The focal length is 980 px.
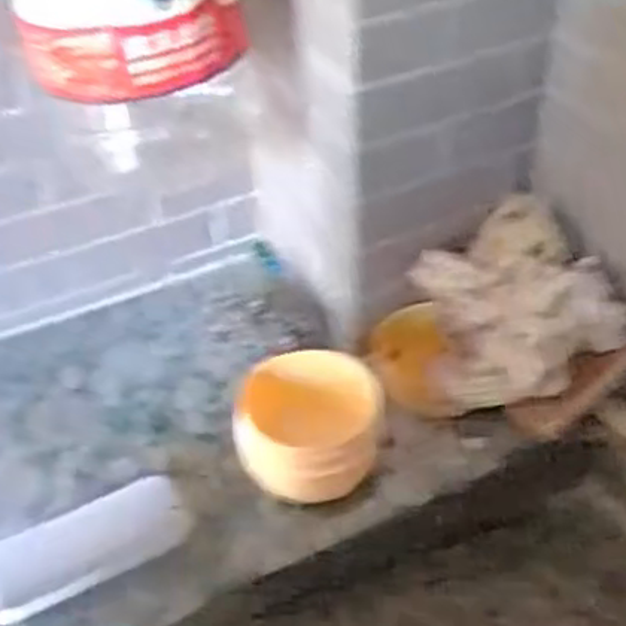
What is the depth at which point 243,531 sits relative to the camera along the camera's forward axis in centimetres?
71.8

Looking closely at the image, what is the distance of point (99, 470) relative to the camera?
758 mm

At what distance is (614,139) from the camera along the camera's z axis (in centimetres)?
75.4

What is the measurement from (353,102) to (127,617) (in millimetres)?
387

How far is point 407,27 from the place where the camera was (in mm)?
684

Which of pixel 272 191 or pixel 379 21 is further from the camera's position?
pixel 272 191

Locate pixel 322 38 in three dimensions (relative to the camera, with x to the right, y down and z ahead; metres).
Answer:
(0.007, -0.196, 0.695)

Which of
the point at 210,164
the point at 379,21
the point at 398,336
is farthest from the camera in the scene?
the point at 398,336

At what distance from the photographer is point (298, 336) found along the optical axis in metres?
0.816

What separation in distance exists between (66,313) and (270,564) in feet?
1.052

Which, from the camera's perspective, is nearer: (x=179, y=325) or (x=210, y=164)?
(x=210, y=164)

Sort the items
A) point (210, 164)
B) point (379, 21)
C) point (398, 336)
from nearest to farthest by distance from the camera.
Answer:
point (379, 21) → point (210, 164) → point (398, 336)

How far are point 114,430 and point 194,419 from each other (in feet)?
0.212

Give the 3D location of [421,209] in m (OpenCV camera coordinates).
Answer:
(0.087, -0.083, 0.785)

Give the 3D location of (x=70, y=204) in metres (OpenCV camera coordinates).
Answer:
(-0.202, -0.091, 0.833)

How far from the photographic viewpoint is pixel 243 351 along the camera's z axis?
0.829 metres

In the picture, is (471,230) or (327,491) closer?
(327,491)

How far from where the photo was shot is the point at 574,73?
741 mm

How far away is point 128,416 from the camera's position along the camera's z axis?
32.45 inches

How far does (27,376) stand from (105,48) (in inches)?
13.22

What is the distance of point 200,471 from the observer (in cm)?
76.7

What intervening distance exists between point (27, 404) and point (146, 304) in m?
0.147

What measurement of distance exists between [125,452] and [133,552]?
0.120 meters
